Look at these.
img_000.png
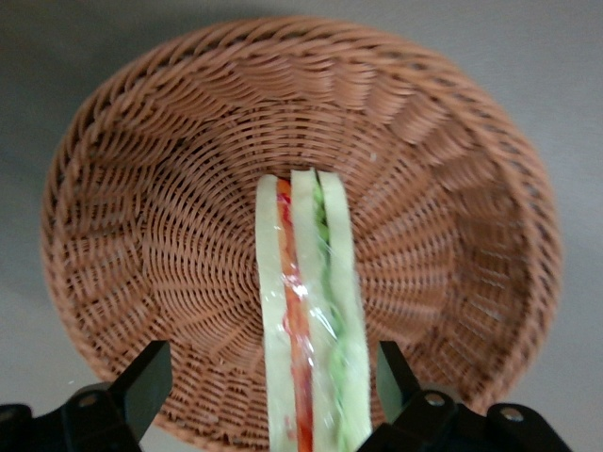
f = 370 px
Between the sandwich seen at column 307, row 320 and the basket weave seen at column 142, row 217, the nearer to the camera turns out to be the sandwich.
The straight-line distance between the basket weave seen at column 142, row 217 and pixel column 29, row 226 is 9 cm.
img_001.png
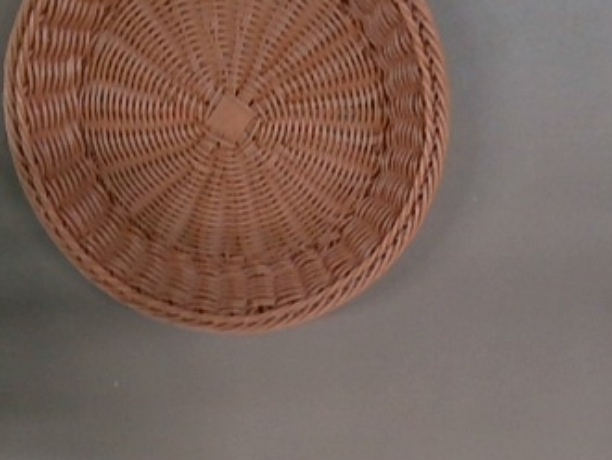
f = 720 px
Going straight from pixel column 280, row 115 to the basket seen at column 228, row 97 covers 4 cm.
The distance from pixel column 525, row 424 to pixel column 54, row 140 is 43 cm.
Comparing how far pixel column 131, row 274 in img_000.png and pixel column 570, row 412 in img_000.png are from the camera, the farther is pixel column 570, row 412 in img_000.png.
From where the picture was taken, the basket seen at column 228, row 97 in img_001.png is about 52 cm away.
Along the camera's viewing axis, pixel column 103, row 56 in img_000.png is 21 cm out.
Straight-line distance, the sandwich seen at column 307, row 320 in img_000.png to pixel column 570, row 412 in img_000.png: 27 cm.
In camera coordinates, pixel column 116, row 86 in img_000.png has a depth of 17 cm.
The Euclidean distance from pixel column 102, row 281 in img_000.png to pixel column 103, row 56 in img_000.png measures 14 cm.
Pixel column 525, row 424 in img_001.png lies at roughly 59 cm from the camera.
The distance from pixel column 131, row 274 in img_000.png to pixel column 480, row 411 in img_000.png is 25 cm.
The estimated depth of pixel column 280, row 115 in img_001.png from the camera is 52 cm.
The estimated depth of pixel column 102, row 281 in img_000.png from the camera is 24 cm.
